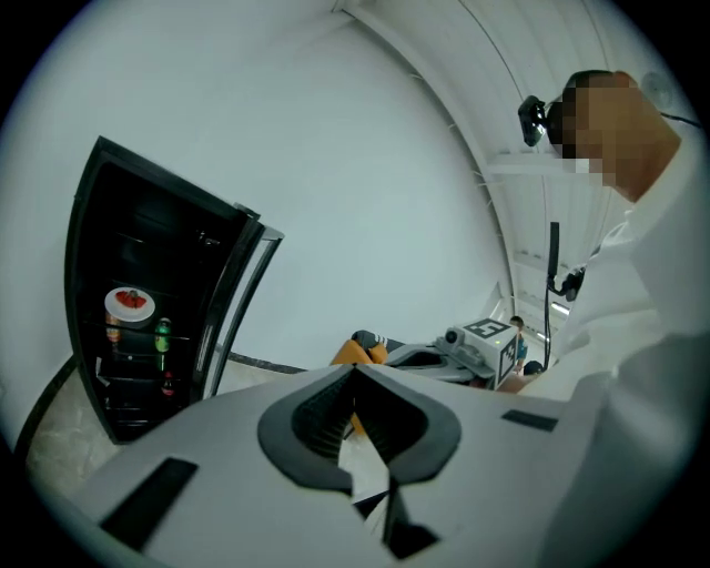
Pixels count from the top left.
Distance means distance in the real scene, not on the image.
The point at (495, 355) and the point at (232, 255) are 48 cm apart.
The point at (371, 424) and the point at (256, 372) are 133 cm apart.
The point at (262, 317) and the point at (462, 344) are 109 cm apart.
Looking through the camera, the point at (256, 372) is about 104 cm away.
